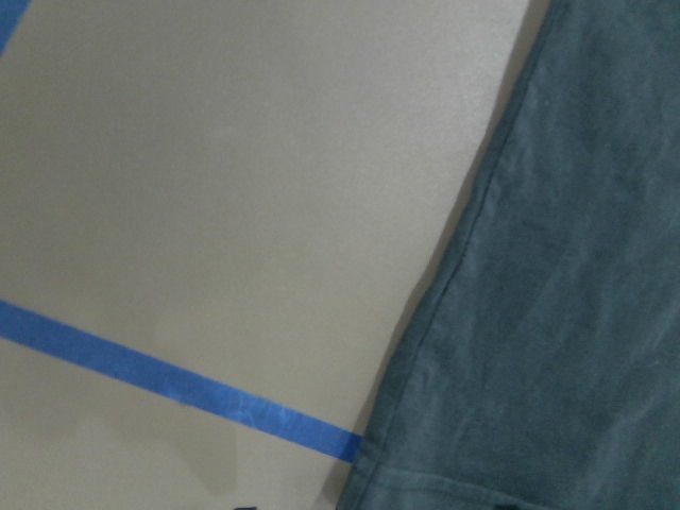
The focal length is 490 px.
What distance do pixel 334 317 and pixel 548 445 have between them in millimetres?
103

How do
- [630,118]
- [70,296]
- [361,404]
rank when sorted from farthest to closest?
1. [630,118]
2. [361,404]
3. [70,296]

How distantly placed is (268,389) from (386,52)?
0.397 feet

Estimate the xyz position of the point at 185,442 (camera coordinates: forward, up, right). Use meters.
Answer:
(0.159, -0.059, -0.050)

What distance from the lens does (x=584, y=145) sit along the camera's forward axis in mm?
191

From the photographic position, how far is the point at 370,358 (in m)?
0.174

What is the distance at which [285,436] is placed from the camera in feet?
0.549

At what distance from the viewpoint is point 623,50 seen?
0.634 ft

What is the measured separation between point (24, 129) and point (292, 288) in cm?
9.1

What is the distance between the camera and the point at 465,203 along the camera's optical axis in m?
0.181

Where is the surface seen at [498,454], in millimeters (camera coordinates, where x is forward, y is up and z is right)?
(188, -75, 60)

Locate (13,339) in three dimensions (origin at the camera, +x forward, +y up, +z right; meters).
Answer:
(0.143, -0.024, -0.095)

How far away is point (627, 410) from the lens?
20.3 cm

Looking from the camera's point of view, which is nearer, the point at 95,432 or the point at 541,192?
the point at 95,432

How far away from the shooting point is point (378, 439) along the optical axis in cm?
17.3

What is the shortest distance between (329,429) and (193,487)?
4.8 centimetres

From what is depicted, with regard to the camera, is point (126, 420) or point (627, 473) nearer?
point (126, 420)

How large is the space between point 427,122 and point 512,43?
0.150 ft

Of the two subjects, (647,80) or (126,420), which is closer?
(126,420)

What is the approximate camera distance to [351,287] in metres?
0.171

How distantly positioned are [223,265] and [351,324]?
4.8 centimetres

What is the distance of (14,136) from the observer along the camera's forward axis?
140 mm

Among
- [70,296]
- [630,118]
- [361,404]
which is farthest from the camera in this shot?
[630,118]
